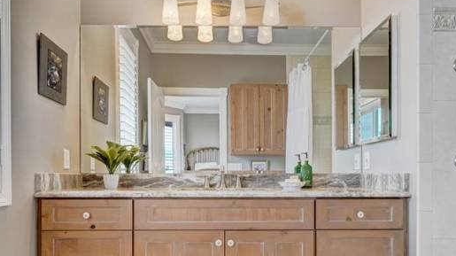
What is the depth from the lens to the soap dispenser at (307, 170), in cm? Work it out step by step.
Edge pixels: (306, 152), (305, 187)
Physical size parallel to the image plane ~ 22.6 cm
Size in pixels = sqrt((306 - 305)**2 + (187 - 152)**2) = 35 px
Focal length ~ 370 px
Depth = focal length * physical size / size in pixels = 370 * 22.6 / 35 = 238.9 cm
